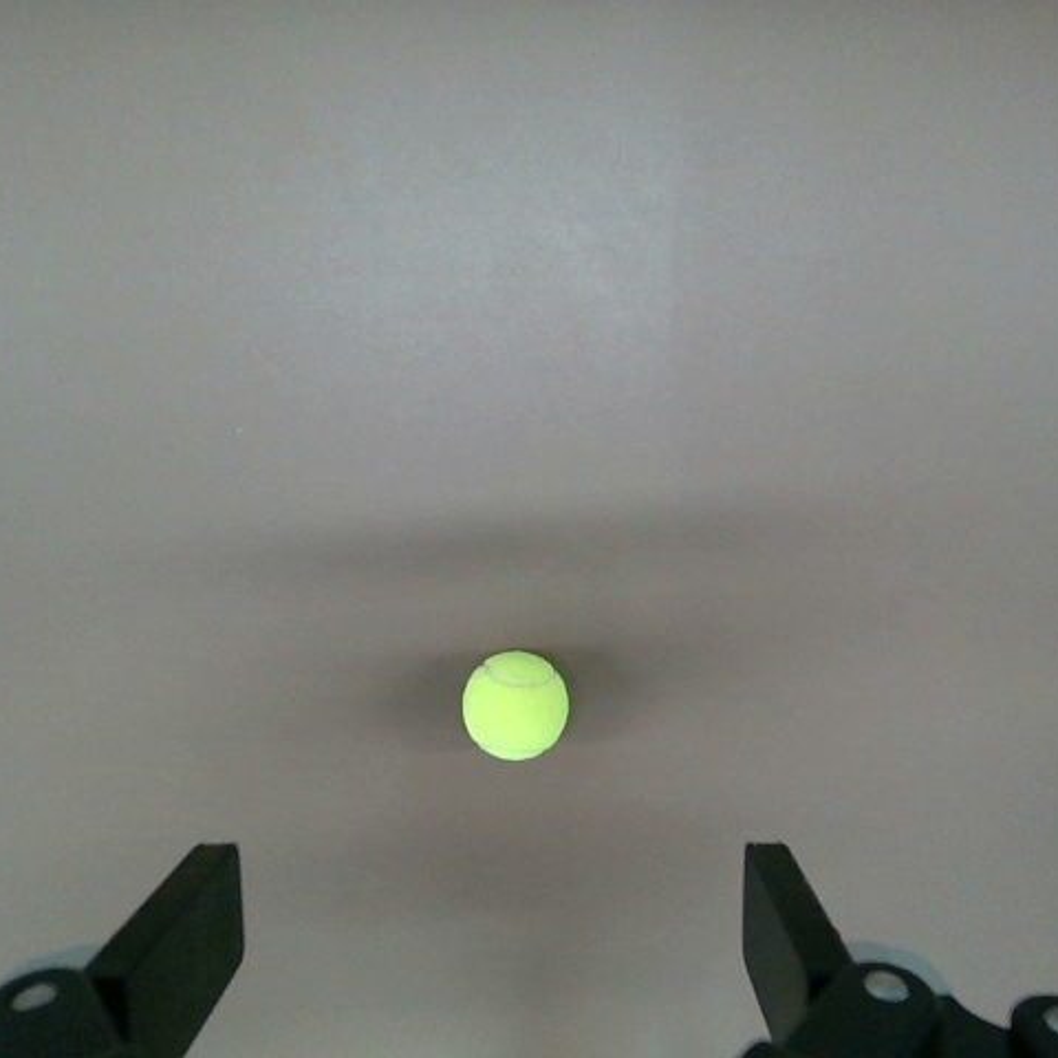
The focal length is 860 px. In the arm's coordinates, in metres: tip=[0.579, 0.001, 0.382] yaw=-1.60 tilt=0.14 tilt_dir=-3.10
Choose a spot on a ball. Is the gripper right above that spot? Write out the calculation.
Ball: at (516, 706)
Going straight down, the gripper lands at: (525, 509)
Gap right in the image ≈ -0.006 m
Gap up in the image ≈ -0.101 m
Image right, in the arm's axes = (cos(yaw), sin(yaw)) = (cos(-1.60), sin(-1.60)) = (-0.029, -1.000)
Image up, in the arm's axes = (-sin(yaw), cos(yaw)) = (1.000, -0.029)
Move = gap right × image right + gap up × image up = -0.006 × (-0.029, -1.000) + (-0.101) × (1.000, -0.029) = (-0.101, 0.009) m
Target = tip + move = (0.579, 0.001) + (-0.101, 0.009) = (0.478, 0.010) m
Length of the move = √((-0.101)² + 0.009²) = 0.101 m
Lined up (within 0.02 m)? 0.101 ≥ 0.02, so no
